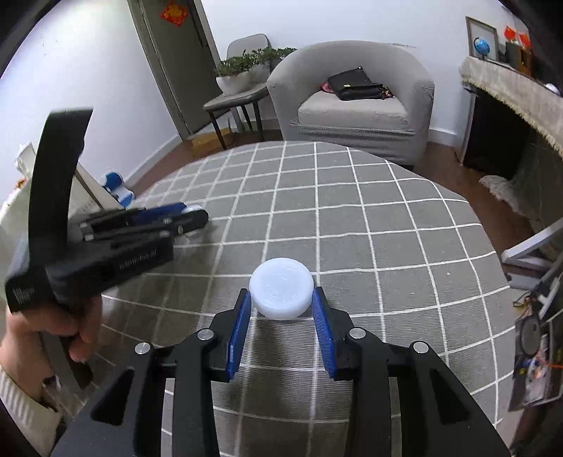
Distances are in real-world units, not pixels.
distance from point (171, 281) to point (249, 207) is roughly 10.1 centimeters
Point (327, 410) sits 8.8 centimeters from the camera.
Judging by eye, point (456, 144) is 98.8 centimeters from the camera.
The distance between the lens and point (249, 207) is 20.8 centimeters.
